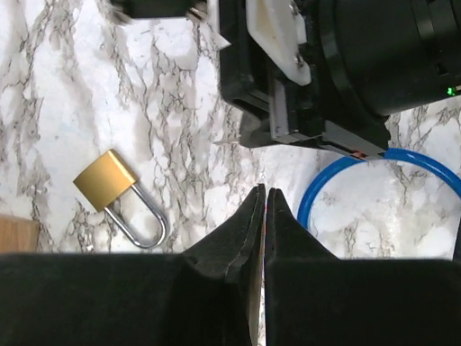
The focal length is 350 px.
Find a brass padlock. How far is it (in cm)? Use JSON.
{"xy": [109, 177], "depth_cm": 37.8}
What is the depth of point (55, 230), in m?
0.403
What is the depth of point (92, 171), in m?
0.378
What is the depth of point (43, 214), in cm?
40.2
